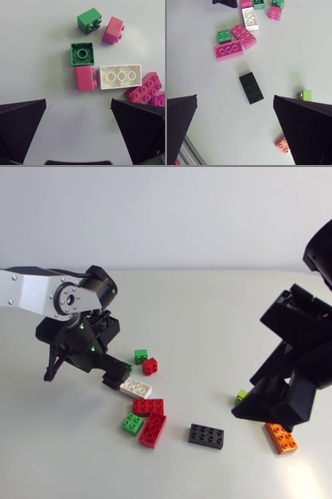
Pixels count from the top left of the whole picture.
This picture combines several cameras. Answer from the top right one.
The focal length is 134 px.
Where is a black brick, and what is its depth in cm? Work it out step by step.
Pixel: (251, 87)
Edges: (244, 73), (257, 101)
Size in the image = sqrt((257 - 244)^2 + (101 - 73)^2) = 31 px
Physical size ≈ 6.6 cm
Depth = focal length * physical size / size in the image = 134 * 6.6 / 31 = 28.5 cm
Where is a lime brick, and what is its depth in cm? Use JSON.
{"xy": [305, 94], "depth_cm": 23.9}
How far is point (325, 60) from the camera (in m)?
0.281
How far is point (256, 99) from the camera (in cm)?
26.5
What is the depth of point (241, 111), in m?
0.280
